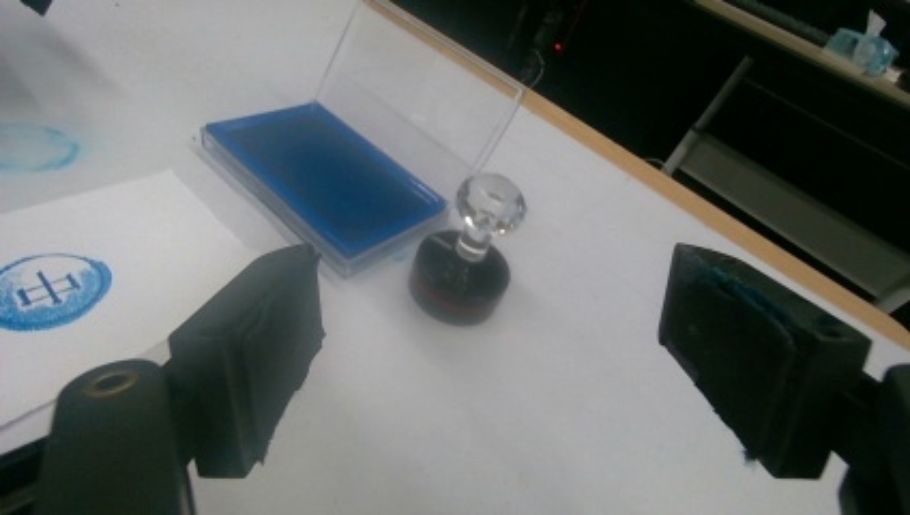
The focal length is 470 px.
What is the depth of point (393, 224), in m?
0.271
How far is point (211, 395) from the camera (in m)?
0.063
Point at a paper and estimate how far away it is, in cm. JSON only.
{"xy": [121, 254], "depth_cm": 21.9}
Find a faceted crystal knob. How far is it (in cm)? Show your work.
Location: (488, 198)
Opposite edges: (463, 218), (523, 215)
Apparent span = sqrt((523 - 463)^2 + (218 - 215)^2) = 60 px
True span: about 2.8 cm
Depth = focal length * true span / apparent span = 470 * 2.8 / 60 = 21.9 cm
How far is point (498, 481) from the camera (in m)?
0.195
